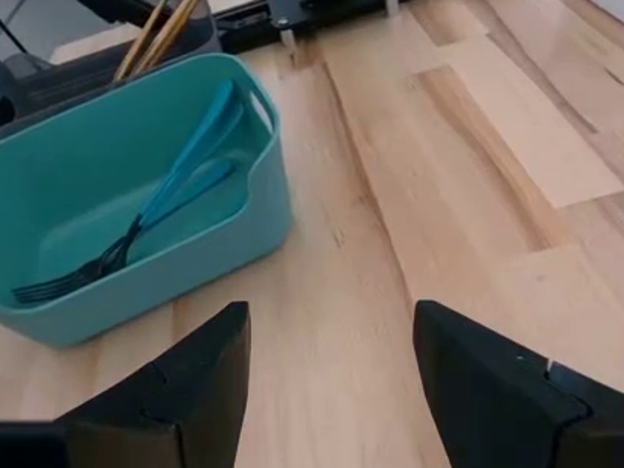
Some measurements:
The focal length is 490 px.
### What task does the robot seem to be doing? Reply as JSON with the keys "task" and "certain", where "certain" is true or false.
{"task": "picking up or putting away utensils in a bin", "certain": false}

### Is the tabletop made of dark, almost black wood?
No, the wood is light-coloured.

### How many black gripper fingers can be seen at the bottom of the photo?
Two

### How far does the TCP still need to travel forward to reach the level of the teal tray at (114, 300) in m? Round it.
0.15

